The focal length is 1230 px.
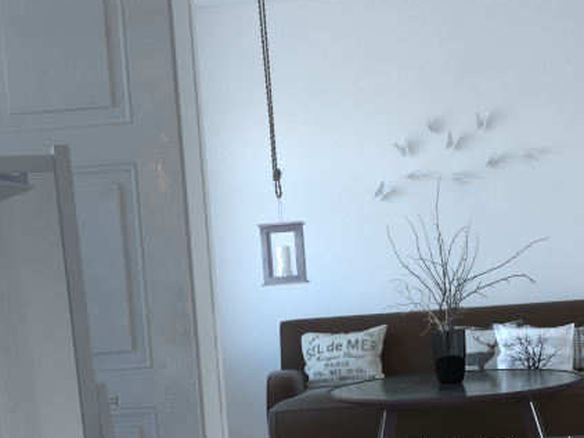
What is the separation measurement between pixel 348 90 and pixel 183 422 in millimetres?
4344

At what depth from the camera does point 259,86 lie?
25.4 ft

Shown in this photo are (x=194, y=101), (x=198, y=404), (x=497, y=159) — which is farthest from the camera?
(x=497, y=159)

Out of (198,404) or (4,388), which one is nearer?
(4,388)

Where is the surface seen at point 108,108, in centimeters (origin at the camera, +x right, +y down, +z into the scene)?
(-54, -32, 362)

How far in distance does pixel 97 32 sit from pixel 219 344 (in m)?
1.05

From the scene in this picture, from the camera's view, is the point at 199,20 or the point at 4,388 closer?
the point at 4,388

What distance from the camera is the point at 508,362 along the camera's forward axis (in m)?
6.87

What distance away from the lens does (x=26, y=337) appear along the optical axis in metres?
2.96

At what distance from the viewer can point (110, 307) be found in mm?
3592

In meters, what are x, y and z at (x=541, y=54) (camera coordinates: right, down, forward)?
(1.50, -0.98, 7.47)

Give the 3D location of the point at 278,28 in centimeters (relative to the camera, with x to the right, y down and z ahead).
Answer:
(-8, -117, 772)

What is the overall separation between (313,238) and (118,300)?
411 cm

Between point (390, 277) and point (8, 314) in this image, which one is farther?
point (390, 277)

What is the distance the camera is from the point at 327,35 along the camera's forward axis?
7.67 meters

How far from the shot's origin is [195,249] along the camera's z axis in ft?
12.2

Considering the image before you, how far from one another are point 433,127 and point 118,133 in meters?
4.19

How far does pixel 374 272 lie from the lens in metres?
7.58

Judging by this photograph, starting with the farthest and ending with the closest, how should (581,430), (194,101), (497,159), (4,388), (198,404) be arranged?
(497,159)
(581,430)
(194,101)
(198,404)
(4,388)

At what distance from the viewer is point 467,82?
24.7ft

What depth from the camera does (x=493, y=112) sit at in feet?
24.6

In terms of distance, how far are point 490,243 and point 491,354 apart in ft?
2.68

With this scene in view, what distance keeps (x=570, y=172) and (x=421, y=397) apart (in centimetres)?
232
